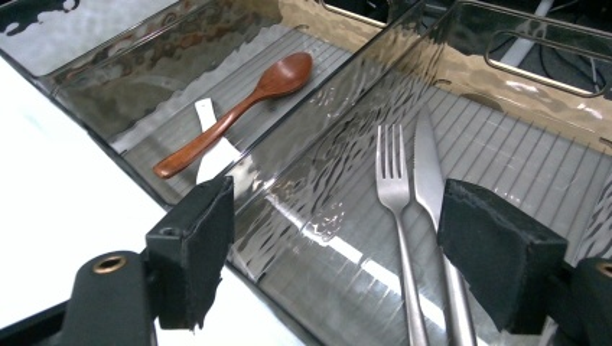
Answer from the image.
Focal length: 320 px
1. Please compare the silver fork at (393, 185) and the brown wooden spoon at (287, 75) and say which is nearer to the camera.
silver fork
